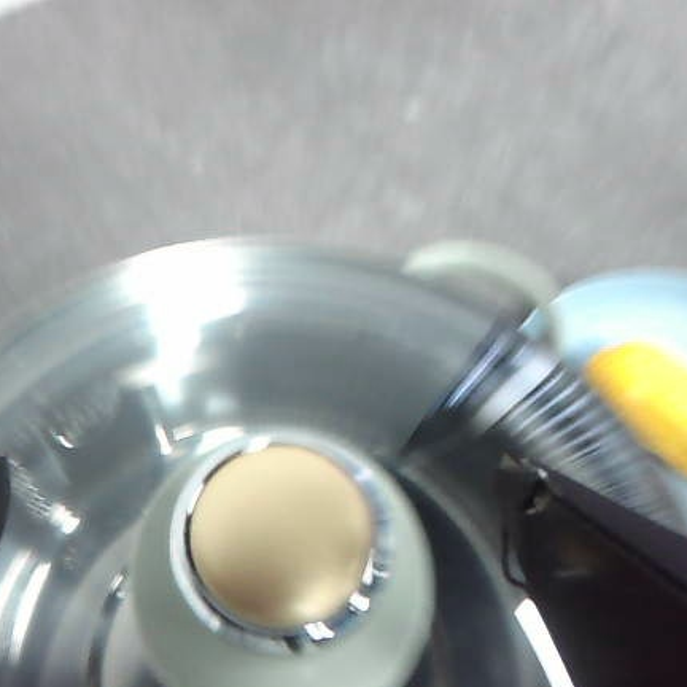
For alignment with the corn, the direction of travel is right.
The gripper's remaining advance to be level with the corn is 191 mm.
